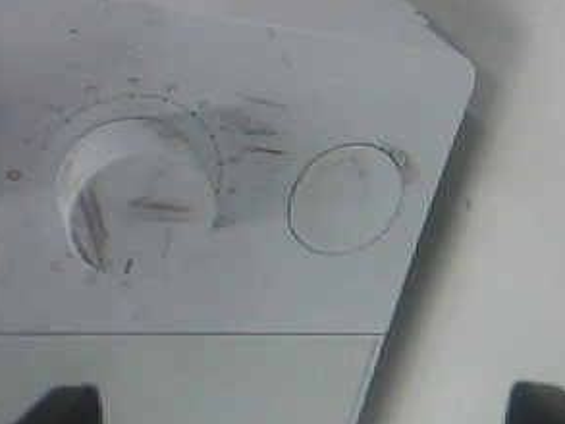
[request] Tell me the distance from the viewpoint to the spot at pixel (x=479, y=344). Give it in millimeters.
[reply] Approximately 288 mm.
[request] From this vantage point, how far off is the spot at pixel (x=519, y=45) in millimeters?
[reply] Approximately 285 mm.
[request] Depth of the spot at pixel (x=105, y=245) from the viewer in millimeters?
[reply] Approximately 235 mm.
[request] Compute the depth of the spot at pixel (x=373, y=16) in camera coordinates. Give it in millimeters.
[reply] Approximately 285 mm.
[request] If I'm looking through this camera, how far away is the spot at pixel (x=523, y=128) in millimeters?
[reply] Approximately 279 mm.
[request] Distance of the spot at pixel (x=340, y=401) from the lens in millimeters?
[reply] Approximately 312 mm.
